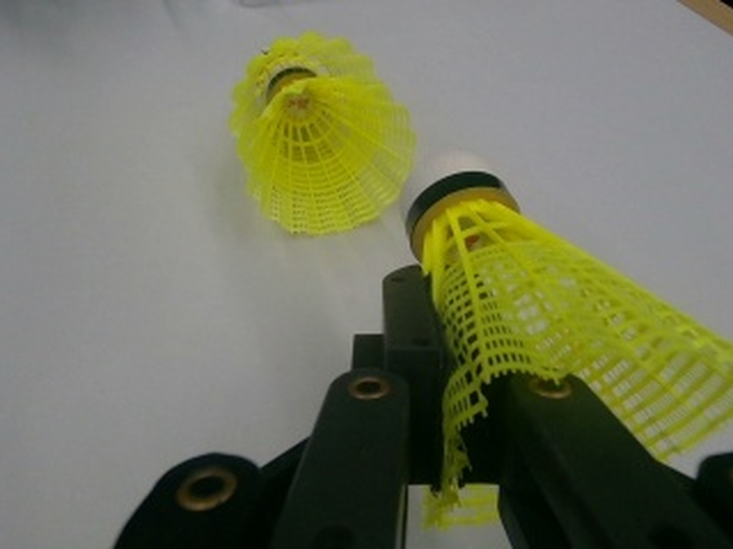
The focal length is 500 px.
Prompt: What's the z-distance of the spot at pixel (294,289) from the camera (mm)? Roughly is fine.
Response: 188

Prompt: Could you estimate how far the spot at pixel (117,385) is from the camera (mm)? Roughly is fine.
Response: 161

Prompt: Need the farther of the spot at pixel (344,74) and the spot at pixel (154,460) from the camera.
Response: spot at pixel (344,74)

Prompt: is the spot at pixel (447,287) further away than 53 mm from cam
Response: yes

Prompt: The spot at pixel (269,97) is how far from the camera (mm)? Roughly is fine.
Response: 196

